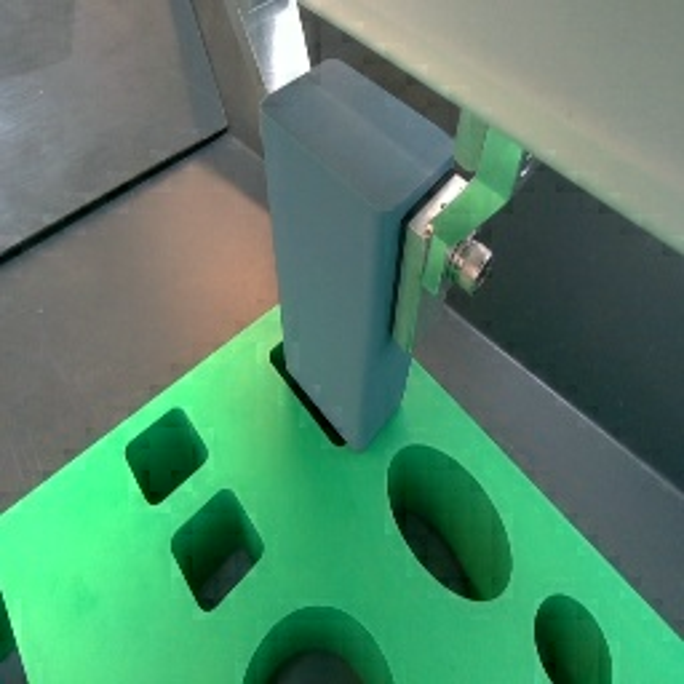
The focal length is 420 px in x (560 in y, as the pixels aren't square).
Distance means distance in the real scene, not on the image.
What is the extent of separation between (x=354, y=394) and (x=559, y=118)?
0.11 metres

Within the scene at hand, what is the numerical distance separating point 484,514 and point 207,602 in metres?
0.13

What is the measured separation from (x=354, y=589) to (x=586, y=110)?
0.437ft

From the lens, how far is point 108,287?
28.6 cm

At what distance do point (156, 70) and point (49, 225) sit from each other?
0.440 feet

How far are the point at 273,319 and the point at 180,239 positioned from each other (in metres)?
0.14

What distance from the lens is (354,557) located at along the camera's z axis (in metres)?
0.16

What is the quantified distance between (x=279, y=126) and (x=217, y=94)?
310 millimetres

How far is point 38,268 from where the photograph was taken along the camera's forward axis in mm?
292

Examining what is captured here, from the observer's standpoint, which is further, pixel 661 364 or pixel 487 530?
pixel 661 364

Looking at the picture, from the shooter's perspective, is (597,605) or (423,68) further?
(597,605)

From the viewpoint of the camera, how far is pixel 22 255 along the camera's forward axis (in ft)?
0.98

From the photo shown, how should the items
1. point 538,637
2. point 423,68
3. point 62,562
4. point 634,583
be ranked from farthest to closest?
point 634,583
point 538,637
point 62,562
point 423,68

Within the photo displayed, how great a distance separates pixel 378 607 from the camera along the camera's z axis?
149 millimetres

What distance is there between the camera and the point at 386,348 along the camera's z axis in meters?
0.15

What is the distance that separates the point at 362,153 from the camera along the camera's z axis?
0.11 metres

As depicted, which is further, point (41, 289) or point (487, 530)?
point (41, 289)

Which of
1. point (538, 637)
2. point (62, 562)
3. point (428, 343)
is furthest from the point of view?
point (428, 343)

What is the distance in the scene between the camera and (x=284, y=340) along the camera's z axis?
0.592 ft

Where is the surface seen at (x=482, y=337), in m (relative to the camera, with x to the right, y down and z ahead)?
(0.101, -0.002, 0.284)

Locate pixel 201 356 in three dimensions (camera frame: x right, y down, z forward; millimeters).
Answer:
(-83, 7, 262)

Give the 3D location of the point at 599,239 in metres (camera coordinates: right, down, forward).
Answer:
(0.142, -0.041, 0.221)

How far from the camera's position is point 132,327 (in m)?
0.27
